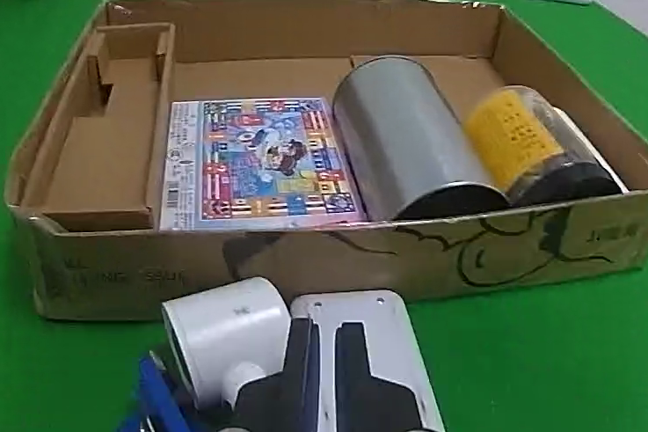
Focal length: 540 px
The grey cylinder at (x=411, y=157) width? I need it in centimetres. 8.0 cm wide.
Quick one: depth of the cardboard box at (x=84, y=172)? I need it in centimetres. Maybe 33.1 cm.
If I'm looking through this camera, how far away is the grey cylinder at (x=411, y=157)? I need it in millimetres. Depth: 323 mm.
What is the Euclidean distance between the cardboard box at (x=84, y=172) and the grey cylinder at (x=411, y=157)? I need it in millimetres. approx 211 mm
